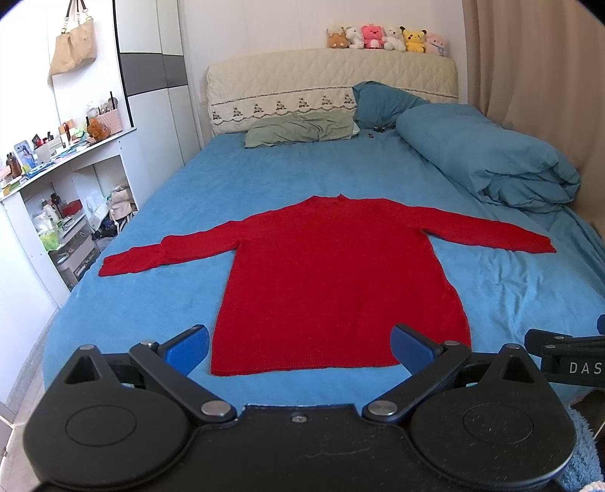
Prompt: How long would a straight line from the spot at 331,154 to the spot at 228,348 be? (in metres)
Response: about 1.013m

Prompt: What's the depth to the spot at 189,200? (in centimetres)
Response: about 93.8cm

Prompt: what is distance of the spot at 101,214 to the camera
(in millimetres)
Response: about 1133mm

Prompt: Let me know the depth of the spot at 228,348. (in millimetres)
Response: about 421mm

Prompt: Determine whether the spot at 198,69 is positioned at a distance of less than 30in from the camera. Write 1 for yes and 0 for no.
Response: 0

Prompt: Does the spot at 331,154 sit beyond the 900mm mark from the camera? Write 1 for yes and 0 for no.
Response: 1

